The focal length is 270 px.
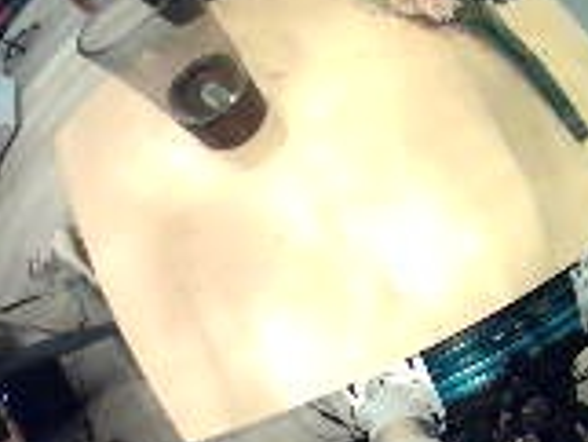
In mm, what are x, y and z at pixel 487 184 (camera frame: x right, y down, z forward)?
(277, -71, 358)

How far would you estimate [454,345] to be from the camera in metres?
0.371

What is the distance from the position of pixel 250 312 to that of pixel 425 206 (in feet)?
0.971

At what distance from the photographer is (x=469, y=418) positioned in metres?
0.357

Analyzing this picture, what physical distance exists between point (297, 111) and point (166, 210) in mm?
257

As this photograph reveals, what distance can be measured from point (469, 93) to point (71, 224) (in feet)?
4.712

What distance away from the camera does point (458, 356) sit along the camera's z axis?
1.204 ft

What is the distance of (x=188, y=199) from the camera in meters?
0.432

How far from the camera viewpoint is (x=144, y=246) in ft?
1.431

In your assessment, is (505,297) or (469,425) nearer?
(505,297)

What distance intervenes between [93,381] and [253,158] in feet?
5.608

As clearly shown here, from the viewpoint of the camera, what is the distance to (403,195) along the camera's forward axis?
1.233 ft

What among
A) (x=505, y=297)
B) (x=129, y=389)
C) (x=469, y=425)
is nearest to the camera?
(x=505, y=297)

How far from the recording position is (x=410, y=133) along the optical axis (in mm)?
388

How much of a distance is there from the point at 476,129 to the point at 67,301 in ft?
6.277

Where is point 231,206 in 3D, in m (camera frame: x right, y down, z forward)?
(-0.093, -0.024, 0.416)

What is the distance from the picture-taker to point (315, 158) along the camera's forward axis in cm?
40.5

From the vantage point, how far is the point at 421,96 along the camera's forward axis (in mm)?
394

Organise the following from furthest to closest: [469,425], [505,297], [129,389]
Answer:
1. [129,389]
2. [469,425]
3. [505,297]

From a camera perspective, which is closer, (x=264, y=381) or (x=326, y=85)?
(x=264, y=381)

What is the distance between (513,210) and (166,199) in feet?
1.760

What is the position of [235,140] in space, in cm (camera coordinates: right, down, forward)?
(-8.5, -12.2, 41.3)
